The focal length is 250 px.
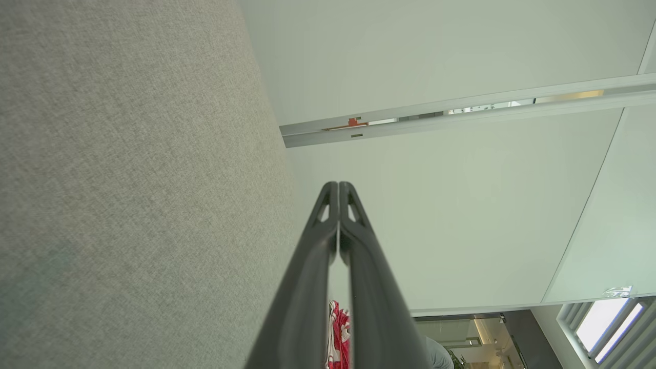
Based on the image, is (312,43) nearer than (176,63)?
No

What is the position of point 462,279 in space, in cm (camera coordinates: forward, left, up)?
(101.6, -55.3, -42.7)

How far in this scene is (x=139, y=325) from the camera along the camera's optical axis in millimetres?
151

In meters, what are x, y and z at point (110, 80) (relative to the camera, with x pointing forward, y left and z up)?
(0.147, 0.133, 0.059)

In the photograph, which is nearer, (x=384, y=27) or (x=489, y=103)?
(x=384, y=27)

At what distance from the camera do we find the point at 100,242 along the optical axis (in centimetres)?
13.5

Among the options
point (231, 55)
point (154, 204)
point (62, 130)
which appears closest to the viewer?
point (62, 130)

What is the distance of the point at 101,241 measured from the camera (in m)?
0.135

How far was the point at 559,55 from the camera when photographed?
1.922 feet

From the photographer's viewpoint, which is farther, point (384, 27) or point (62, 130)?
point (384, 27)

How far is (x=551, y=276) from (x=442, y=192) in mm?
633

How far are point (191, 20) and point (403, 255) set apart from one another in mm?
987

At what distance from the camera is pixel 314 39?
62.7 centimetres

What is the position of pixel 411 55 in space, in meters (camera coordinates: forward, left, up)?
(0.622, -0.211, 0.305)

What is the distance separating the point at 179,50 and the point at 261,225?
202 millimetres

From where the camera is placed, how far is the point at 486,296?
105.5 centimetres

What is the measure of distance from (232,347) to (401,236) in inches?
31.25

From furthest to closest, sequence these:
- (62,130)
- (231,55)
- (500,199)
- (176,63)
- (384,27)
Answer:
(500,199) → (384,27) → (231,55) → (176,63) → (62,130)

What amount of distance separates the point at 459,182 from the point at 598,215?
50.1cm

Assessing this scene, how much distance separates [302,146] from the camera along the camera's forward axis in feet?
2.587

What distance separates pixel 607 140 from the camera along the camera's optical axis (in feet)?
2.206

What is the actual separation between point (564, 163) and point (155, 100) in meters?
0.996

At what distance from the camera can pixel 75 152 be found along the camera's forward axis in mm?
126
